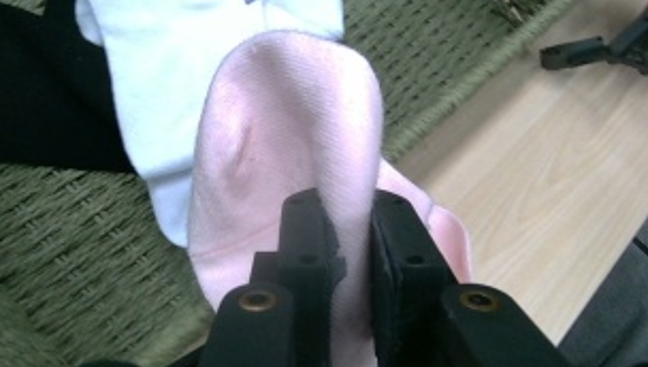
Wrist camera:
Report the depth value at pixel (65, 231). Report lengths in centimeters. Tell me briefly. Relative to the camera, pixel (65, 231) sits at a depth of 22.5 cm.
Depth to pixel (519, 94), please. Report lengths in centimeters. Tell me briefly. Pixel (519, 94) lies at roughly 35.0 cm from the camera.
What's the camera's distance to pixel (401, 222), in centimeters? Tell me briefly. Pixel (401, 222) has a depth from the camera of 9.6 cm.
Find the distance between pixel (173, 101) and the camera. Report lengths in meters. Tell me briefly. Pixel (173, 101) is at a depth of 0.224 m.
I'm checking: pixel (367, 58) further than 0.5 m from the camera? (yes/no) No
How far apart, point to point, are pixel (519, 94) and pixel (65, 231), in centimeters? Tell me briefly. Measured in 3D, the distance from pixel (519, 94) to pixel (65, 231) is 31.4 cm.
